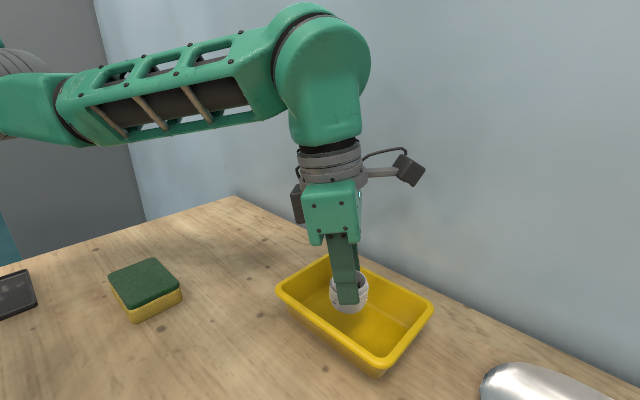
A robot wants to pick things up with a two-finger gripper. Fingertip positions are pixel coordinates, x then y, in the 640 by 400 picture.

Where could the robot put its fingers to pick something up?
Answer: [[115, 314], [183, 287]]

